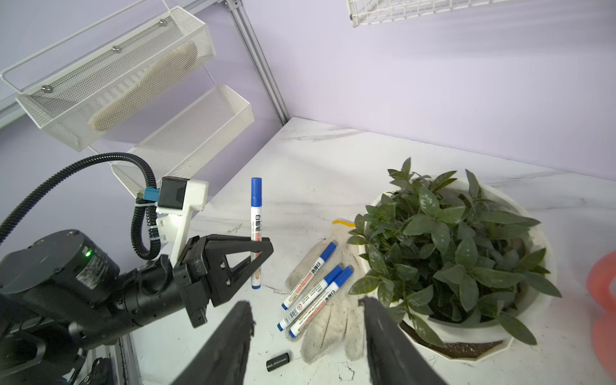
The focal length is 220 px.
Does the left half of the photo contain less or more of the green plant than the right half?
Less
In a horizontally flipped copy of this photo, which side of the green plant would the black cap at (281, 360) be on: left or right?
Right
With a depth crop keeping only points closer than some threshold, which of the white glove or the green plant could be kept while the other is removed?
The green plant
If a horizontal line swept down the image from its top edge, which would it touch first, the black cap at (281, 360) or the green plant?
The green plant
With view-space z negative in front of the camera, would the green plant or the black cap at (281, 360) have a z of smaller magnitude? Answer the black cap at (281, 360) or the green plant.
The green plant
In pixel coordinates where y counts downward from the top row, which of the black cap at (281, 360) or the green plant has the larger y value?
The black cap
